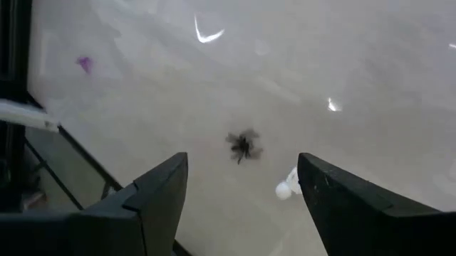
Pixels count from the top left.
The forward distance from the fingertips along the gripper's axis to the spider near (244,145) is 84 mm.
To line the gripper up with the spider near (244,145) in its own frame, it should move 3 mm to the right and 27 mm down.
